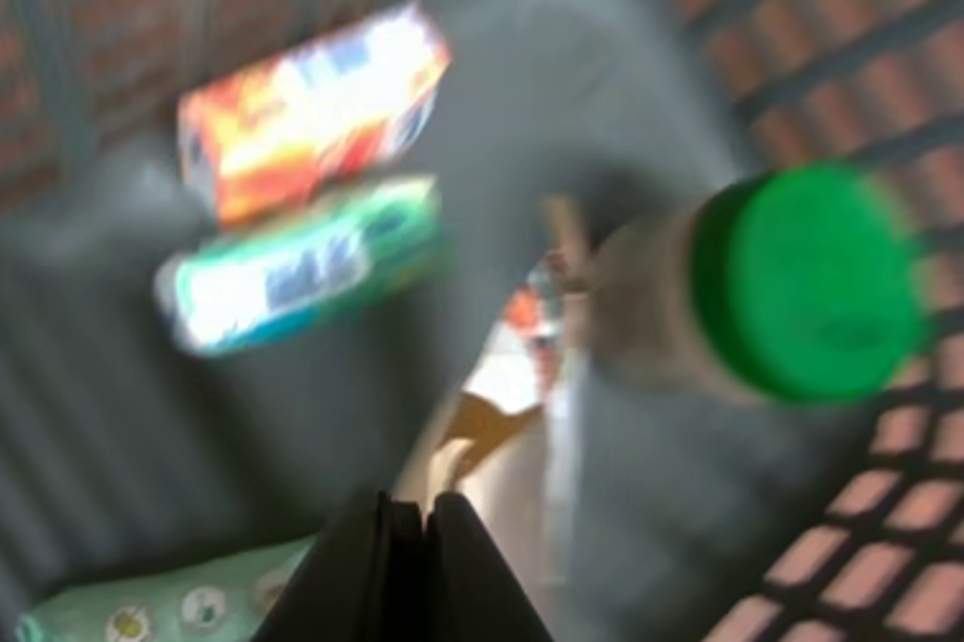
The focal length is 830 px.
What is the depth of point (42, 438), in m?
0.24
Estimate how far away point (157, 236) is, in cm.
25.5
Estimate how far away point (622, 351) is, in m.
0.28
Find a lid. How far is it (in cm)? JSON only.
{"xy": [806, 300], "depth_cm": 22.5}
